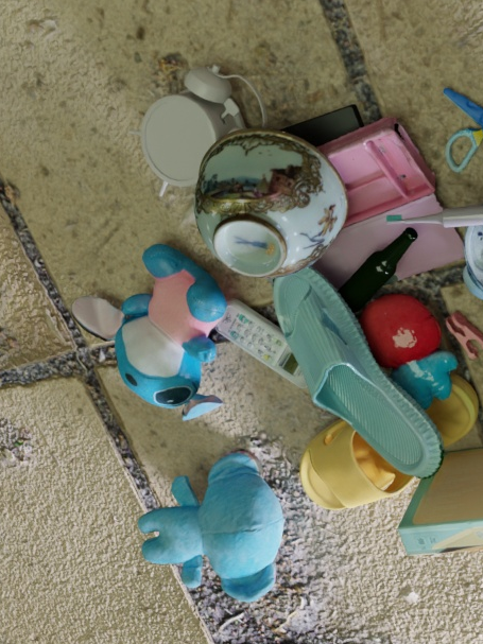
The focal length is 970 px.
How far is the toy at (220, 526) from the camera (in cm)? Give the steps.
Edge pixels: (239, 451), (239, 601)
Physical size parallel to the image plane: about 18.8 cm
Size in the image = 601 - 451 = 150 px
Distance from the camera = focal length * physical size / size in the image = 970 * 18.8 / 150 = 121.6 cm
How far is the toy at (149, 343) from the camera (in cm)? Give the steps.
Edge pixels: (91, 296), (185, 420)
Physical size parallel to the image plane: about 18.2 cm
Size in the image = sqrt((185 - 91)^2 + (420 - 296)^2) = 156 px
Distance from the camera = focal length * physical size / size in the image = 970 * 18.2 / 156 = 113.2 cm
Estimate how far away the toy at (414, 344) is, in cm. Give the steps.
Edge pixels: (383, 294), (438, 399)
Physical size parallel to the image plane: about 12.8 cm
Size in the image = sqrt((438 - 383)^2 + (399 - 294)^2) = 119 px
Distance from the camera = focal length * physical size / size in the image = 970 * 12.8 / 119 = 104.3 cm
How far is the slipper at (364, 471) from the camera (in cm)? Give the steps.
Edge pixels: (300, 482), (479, 410)
Physical size parallel to the image plane: about 22.0 cm
Size in the image = sqrt((479 - 300)^2 + (482 - 410)^2) = 193 px
Distance from the camera = focal length * physical size / size in the image = 970 * 22.0 / 193 = 110.6 cm
